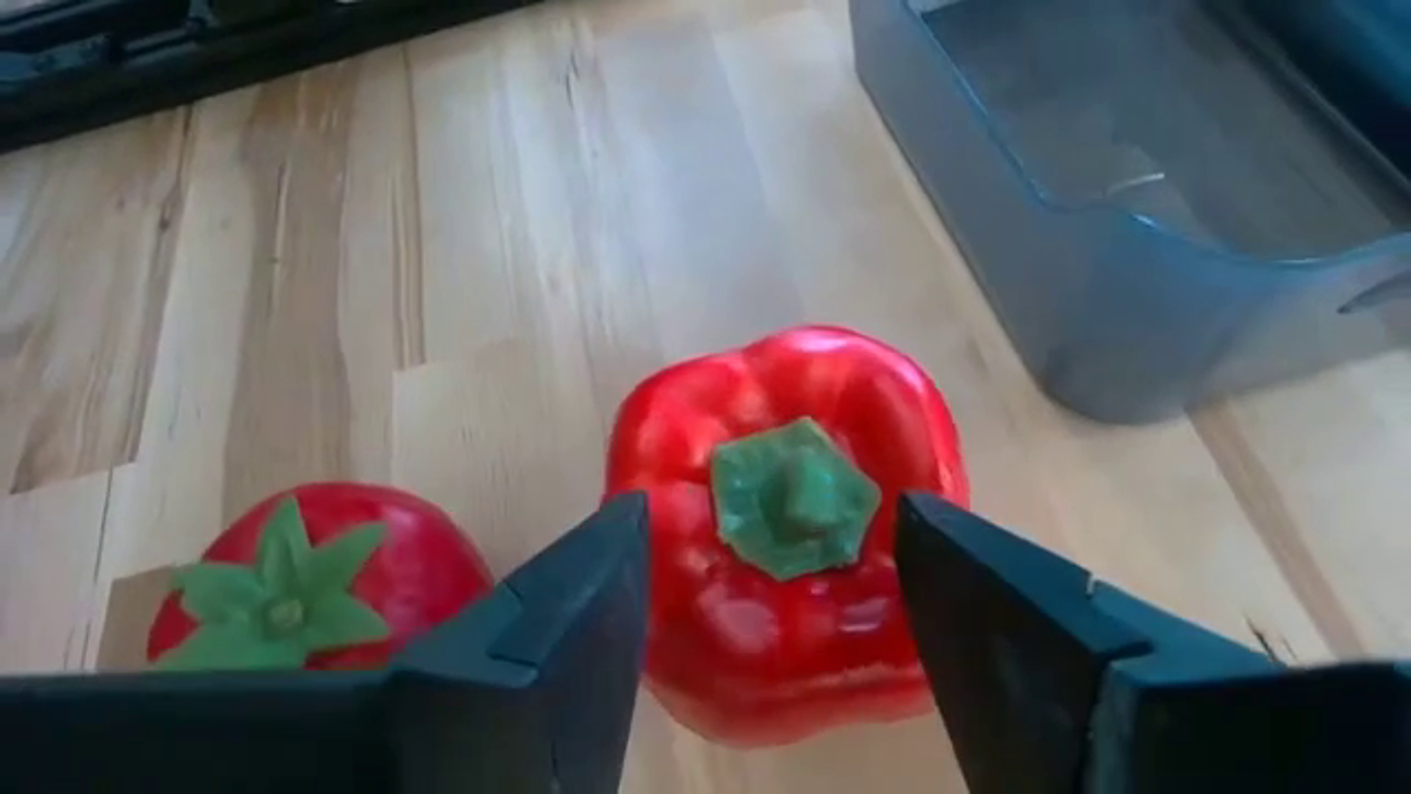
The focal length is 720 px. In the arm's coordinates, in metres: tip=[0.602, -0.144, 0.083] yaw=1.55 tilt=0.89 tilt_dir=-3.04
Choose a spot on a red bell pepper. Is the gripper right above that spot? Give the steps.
Red bell pepper: at (788, 530)
Spot straight below the gripper: (788, 528)
Gap right in the image ≈ 0.000 m
Gap up in the image ≈ 0.000 m
Image right, in the arm's axes = (cos(yaw), sin(yaw)) = (cos(1.55), sin(1.55)) = (0.021, 1.000)
Image up, in the arm's axes = (-sin(yaw), cos(yaw)) = (-1.000, 0.021)
Move = gap right · image right + gap up · image up = 0.000 · (0.021, 1.000) + 0.000 · (-1.000, 0.021) = (0.000, 0.000) m
Target = tip + move = (0.602, -0.144) + (0.000, 0.000) = (0.602, -0.144) m
Length of the move = √(0.000² + 0.000²) = 0.000 m
Lined up (within 0.02 m)? 0.000 < 0.02, so yes
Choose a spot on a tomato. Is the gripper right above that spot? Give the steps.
Tomato: at (298, 578)
Spot straight below the gripper: (788, 528)
Gap right in the image ≈ -0.096 m
Gap up in the image ≈ 0.000 m
Image right, in the arm's axes = (cos(yaw), sin(yaw)) = (cos(1.55), sin(1.55)) = (0.021, 1.000)
Image up, in the arm's axes = (-sin(yaw), cos(yaw)) = (-1.000, 0.021)
Move = gap right · image right + gap up · image up = -0.096 · (0.021, 1.000) + 0.000 · (-1.000, 0.021) = (-0.002, -0.096) m
Target = tip + move = (0.602, -0.144) + (-0.002, -0.096) = (0.600, -0.240) m
Length of the move = √((-0.002)² + (-0.096)²) = 0.096 m
Lined up (within 0.02 m)? 0.096 ≥ 0.02, so no
